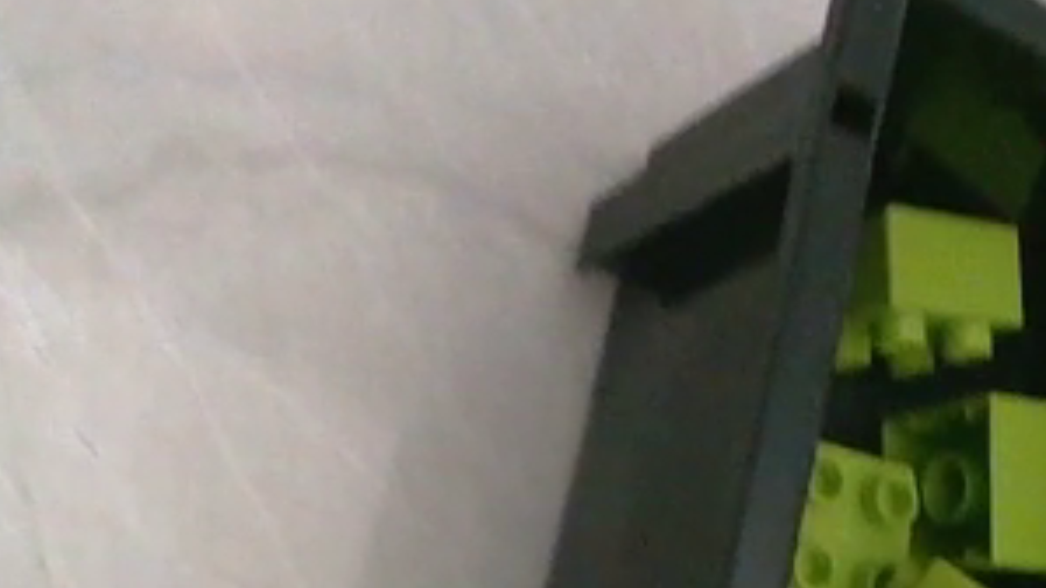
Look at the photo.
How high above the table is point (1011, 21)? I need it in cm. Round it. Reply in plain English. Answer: Its height is 8 cm.
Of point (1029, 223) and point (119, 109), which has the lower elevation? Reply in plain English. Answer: It's point (119, 109).
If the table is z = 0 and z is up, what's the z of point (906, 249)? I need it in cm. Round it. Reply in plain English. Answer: Its height is 3 cm.
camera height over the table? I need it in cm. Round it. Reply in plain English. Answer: The camera is at 23 cm.
